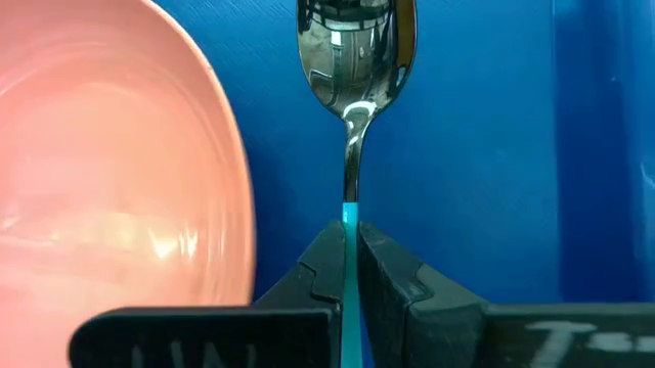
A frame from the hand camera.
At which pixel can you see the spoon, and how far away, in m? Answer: [355, 61], 0.110m
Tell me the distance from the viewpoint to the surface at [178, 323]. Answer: It's about 0.034m away.
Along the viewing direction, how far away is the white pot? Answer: I don't see a white pot.
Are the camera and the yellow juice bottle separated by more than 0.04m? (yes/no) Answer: I don't see the yellow juice bottle anywhere in the frame.
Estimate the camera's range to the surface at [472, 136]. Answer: Looks like 0.139m.
